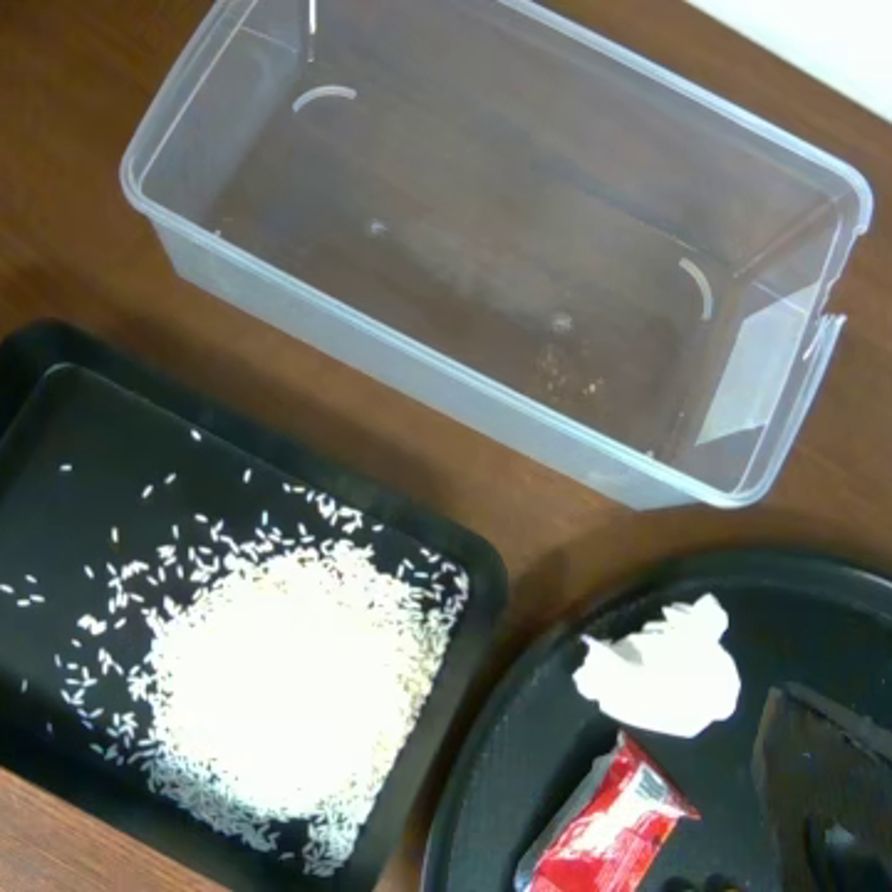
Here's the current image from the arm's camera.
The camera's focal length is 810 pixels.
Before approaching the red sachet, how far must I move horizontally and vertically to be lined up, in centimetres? 10.6 centimetres to the right / 27.0 centimetres down
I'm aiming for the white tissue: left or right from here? right
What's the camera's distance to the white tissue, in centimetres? about 38.0 centimetres
